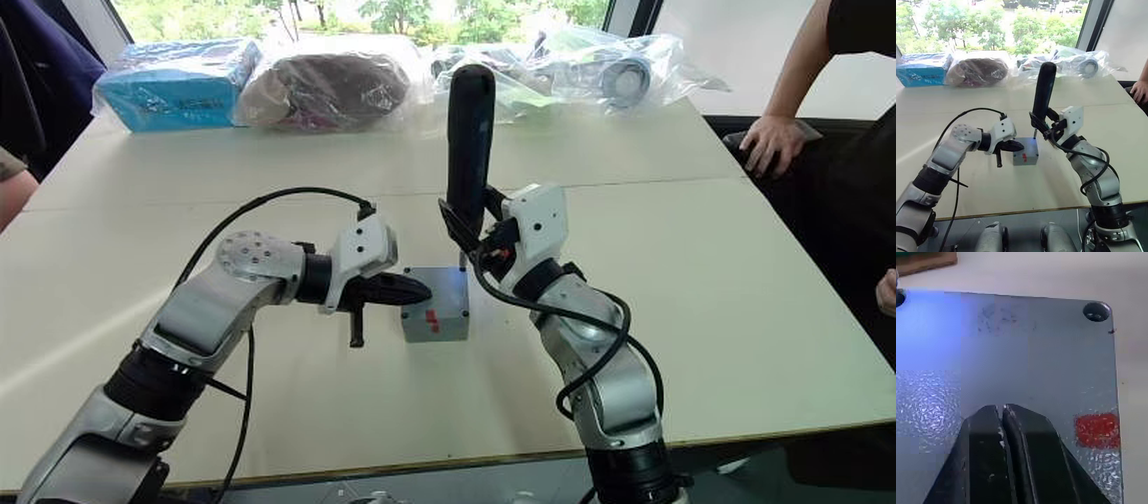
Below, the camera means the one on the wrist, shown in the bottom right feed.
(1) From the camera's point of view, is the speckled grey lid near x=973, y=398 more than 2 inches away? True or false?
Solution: True.
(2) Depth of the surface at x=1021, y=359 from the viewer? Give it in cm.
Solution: 11.6 centimeters.
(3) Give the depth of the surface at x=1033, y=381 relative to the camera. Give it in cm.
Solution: 11.3 centimeters.
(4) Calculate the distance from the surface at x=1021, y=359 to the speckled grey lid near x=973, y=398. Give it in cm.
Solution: 1.9 centimeters.
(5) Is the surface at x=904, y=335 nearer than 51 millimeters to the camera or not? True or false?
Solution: False.
